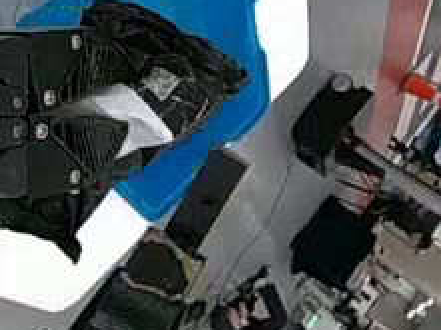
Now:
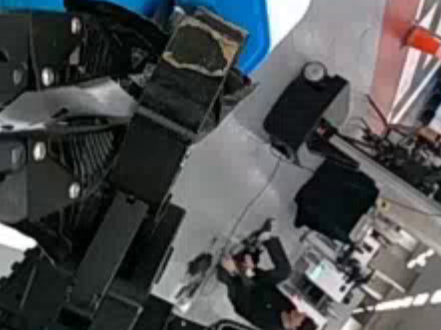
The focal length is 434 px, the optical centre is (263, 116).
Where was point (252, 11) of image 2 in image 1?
[254, 72]
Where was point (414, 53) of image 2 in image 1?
[410, 98]
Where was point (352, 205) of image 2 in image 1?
[350, 249]
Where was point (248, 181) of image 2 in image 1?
[244, 225]
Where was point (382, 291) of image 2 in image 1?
out of view
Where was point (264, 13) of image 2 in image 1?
[265, 74]
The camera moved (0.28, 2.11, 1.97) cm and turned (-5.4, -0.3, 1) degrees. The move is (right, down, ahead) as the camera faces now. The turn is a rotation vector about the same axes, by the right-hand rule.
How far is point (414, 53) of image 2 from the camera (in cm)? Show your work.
Same point in image 1: (410, 98)
Lens distortion: small
Corrected for the turn = (410, 98) rotated by (5.4, 0.3, -1) degrees = (413, 54)
Shift in x = 413 - 414 = -1 px, too small to triangulate
Depth by eye: about 512.8 cm
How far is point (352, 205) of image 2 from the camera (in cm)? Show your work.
Same point in image 1: (350, 249)
Lens distortion: small
Corrected for the turn = (350, 249) rotated by (5.4, 0.3, -1) degrees = (352, 204)
Shift in y = 204 - 205 = -1 px, too small to triangulate
Depth by eye: about 463.5 cm
